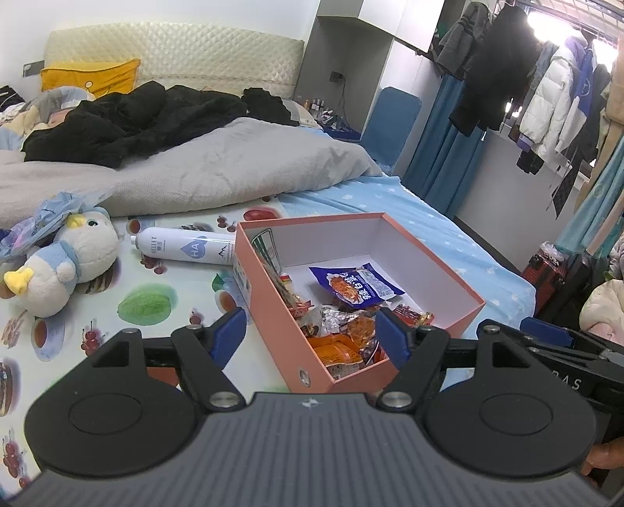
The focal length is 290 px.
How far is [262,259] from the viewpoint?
503mm

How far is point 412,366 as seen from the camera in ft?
0.245

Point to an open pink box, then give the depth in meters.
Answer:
[272, 335], 0.392 meters

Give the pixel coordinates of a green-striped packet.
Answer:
(265, 249)

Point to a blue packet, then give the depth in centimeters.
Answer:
[359, 286], 54.4 centimeters

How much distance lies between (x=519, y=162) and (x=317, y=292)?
169.2 centimetres

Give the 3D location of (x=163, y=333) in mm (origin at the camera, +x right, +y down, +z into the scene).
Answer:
(-224, 134, 389)

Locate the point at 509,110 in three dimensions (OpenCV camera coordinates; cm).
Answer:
(129.2, -88.0, 143.0)

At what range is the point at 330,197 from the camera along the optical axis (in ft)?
2.914

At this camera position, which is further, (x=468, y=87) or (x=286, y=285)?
(x=468, y=87)

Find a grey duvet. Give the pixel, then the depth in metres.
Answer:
(203, 171), 0.674 metres

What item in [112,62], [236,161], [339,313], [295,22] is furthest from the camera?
[295,22]

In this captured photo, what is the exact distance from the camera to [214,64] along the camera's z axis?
5.139 ft

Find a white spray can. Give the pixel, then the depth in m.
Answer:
(183, 249), 0.495 m

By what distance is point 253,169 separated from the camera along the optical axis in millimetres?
723

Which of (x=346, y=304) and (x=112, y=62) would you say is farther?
(x=112, y=62)

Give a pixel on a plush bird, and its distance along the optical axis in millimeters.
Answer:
[62,265], 315 millimeters

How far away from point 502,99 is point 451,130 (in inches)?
38.94

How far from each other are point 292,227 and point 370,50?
6.368ft

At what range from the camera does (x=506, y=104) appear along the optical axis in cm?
122.0

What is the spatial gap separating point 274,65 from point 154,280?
188.1 cm

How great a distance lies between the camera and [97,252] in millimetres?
380

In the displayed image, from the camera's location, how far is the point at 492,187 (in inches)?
81.80
